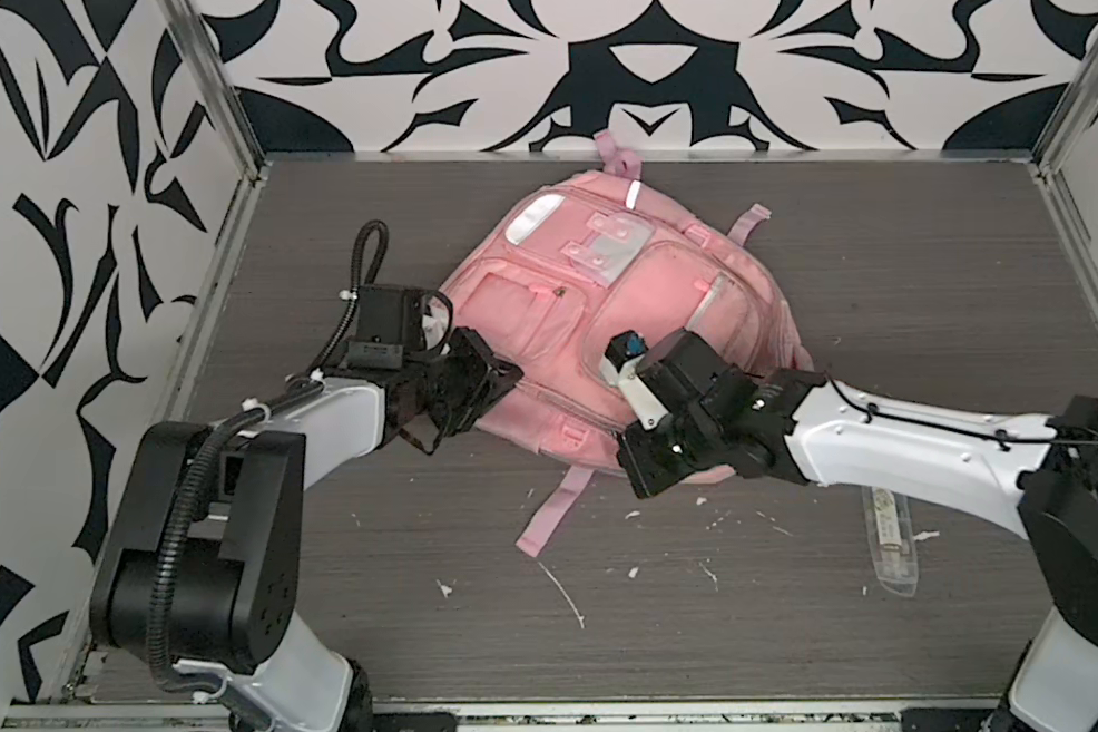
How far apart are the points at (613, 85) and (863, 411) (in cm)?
70.3
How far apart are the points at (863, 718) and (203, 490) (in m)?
0.648
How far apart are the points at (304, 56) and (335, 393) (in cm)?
66.8
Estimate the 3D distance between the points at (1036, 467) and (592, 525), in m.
0.519
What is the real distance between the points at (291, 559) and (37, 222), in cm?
53.7
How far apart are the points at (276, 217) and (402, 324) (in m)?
0.529
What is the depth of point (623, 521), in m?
0.902
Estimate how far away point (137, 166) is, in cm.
100.9
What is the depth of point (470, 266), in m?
1.039
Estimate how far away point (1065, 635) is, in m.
0.551
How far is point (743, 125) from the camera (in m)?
1.261
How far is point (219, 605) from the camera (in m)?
0.455
